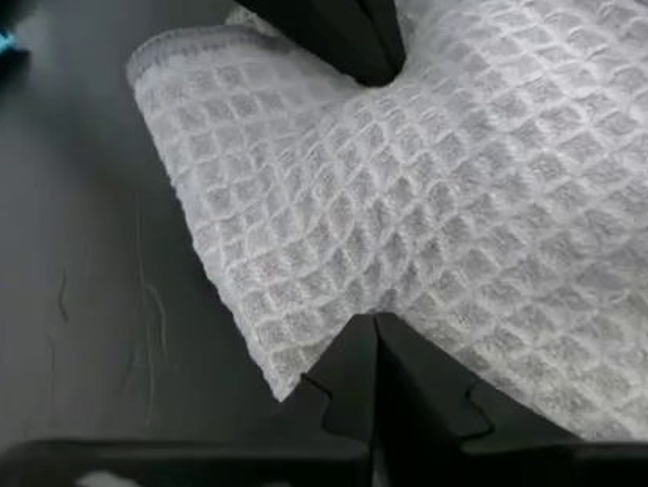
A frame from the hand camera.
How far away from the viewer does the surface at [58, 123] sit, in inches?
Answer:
6.2 inches
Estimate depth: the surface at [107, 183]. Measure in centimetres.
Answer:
14.2 centimetres
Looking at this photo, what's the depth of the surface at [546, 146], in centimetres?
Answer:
10.0 centimetres
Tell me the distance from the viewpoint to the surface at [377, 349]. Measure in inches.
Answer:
3.4 inches
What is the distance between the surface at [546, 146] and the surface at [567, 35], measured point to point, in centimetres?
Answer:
3.0 centimetres
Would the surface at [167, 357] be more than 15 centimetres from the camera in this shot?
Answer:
no
